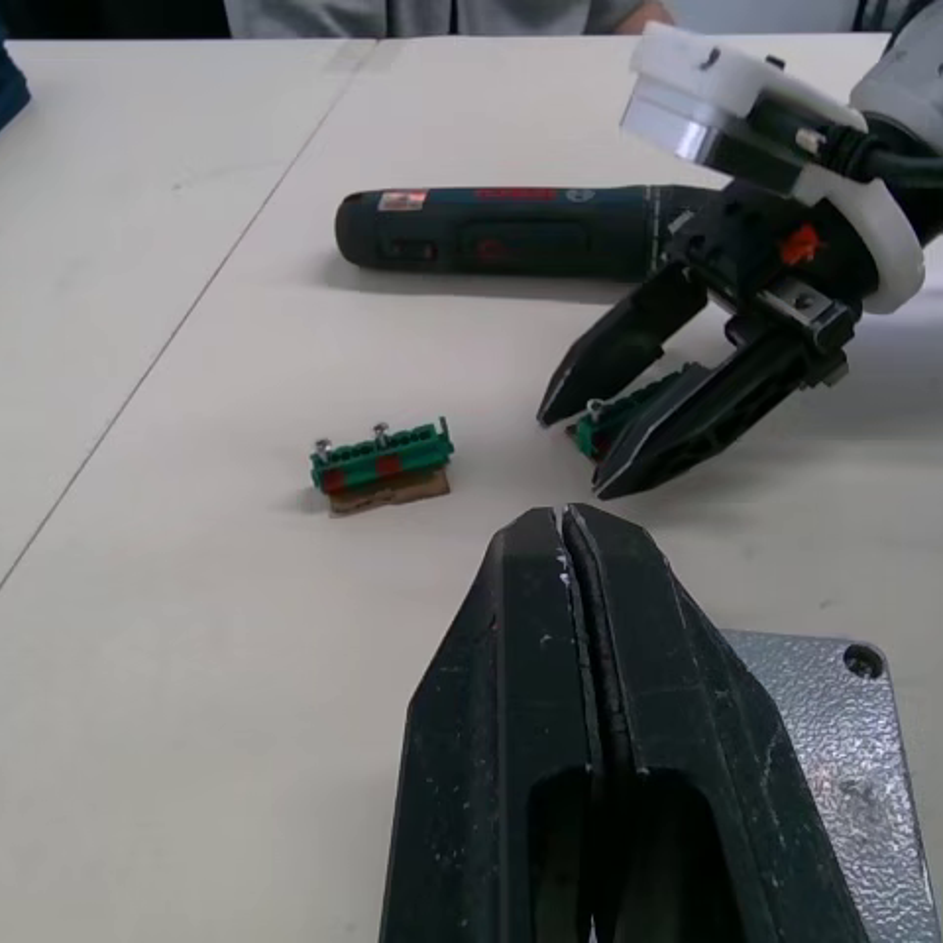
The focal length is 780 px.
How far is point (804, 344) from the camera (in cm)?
22.3
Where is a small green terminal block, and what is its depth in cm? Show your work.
Position in the image: (399, 466)
Edge pixels: (312, 479), (453, 450)
Span in pixels = sqrt((453 - 312)**2 + (479 - 450)**2) = 144 px
Actual span ~ 4.7 cm
Depth = focal length * actual span / span in pixels = 780 * 4.7 / 144 = 25.5 cm
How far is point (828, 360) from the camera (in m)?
0.227
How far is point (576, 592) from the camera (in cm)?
7.1
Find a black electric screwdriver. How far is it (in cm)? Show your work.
Position in the image: (499, 230)
Edge pixels: (525, 187), (525, 274)
Span in pixels = 274 - 187 = 87 px
Actual span ~ 3.6 cm
Depth = focal length * actual span / span in pixels = 780 * 3.6 / 87 = 32.3 cm
